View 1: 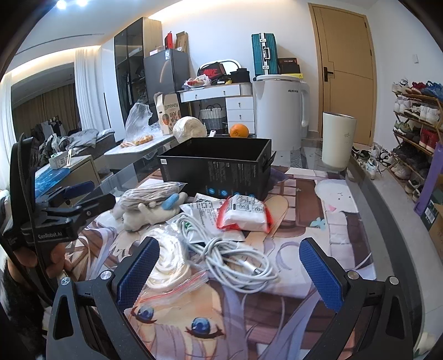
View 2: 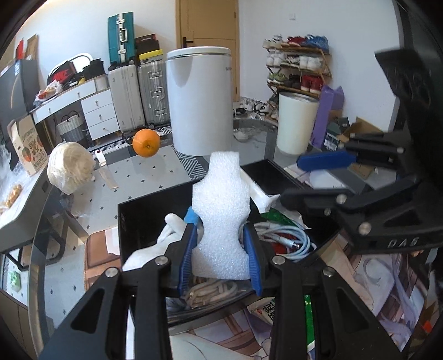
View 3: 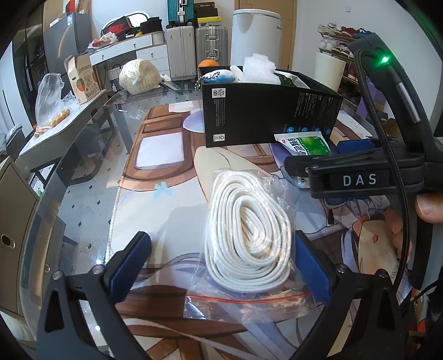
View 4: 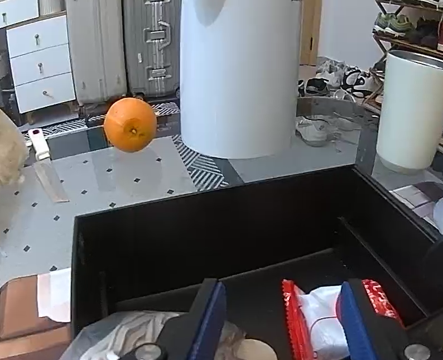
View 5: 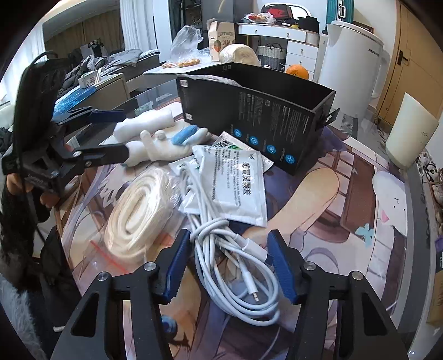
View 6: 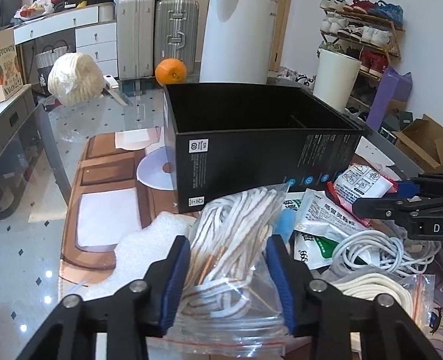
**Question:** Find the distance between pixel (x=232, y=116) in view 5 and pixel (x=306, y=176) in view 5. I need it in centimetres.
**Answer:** Estimated: 10.2 centimetres.

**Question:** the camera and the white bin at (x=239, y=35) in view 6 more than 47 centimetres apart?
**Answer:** No

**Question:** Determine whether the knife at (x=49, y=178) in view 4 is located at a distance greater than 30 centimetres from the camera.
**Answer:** Yes

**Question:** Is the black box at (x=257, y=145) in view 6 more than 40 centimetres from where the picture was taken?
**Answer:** No

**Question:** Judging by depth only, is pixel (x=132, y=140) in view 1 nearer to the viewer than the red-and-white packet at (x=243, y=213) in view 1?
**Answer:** No

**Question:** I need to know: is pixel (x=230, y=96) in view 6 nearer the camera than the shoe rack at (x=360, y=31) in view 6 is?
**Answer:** Yes

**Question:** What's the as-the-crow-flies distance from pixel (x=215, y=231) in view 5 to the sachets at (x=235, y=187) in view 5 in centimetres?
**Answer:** roughly 4.8 centimetres

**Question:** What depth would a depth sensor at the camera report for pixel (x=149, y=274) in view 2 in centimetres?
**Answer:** Roughly 6.6 centimetres from the viewpoint.

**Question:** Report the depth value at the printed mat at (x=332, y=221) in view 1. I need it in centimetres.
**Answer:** Close to 20.7 centimetres.

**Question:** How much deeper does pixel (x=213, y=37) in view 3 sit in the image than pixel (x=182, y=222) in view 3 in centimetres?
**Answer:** Just about 116.6 centimetres.

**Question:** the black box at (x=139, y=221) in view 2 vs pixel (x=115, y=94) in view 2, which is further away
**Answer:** The farther one is pixel (x=115, y=94) in view 2.

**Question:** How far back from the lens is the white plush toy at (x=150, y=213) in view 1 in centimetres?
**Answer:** 21.9 centimetres, roughly.

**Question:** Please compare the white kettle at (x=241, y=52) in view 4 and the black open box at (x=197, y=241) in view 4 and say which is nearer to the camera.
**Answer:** The black open box.

